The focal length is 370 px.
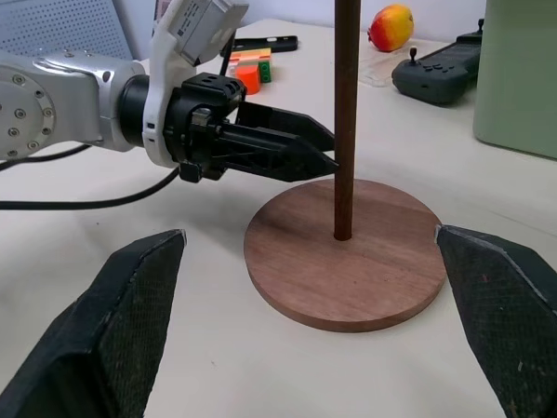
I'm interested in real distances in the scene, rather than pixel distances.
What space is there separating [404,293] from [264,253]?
93 millimetres

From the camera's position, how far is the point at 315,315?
0.689 ft

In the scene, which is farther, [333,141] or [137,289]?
[333,141]

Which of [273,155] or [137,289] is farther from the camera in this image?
[273,155]

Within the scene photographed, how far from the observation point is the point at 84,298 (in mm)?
64

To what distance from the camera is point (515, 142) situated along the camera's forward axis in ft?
1.118

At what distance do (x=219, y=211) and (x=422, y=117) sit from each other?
25.8 centimetres

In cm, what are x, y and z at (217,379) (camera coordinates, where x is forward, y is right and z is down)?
(20.1, -3.4, 9.4)

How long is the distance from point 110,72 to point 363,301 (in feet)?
0.680

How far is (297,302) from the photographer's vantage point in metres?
0.218

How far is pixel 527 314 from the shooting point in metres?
0.067

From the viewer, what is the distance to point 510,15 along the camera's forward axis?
27.9 cm

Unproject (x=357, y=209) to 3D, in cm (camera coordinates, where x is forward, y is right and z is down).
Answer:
(27.7, 6.0, 0.0)

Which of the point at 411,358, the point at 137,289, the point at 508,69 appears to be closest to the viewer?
the point at 137,289

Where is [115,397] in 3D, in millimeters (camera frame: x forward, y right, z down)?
(61, -28, 32)

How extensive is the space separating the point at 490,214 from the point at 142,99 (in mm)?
267

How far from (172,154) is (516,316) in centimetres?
20.5

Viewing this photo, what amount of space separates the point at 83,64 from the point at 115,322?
218 mm

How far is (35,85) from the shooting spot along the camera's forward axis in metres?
0.207

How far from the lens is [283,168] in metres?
0.220

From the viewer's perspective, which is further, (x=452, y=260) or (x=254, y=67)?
(x=254, y=67)

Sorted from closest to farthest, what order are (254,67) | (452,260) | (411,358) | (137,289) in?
(137,289) < (452,260) < (411,358) < (254,67)

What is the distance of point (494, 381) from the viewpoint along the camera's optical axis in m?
0.077
